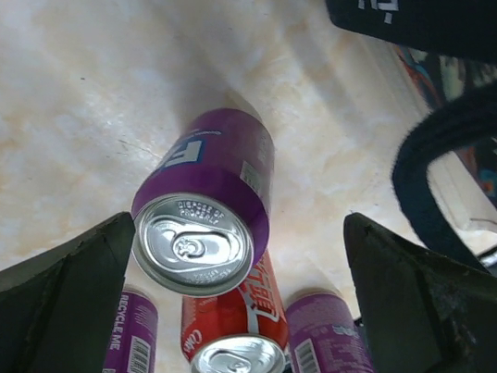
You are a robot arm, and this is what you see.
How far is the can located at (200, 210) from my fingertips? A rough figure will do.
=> 17 millimetres.
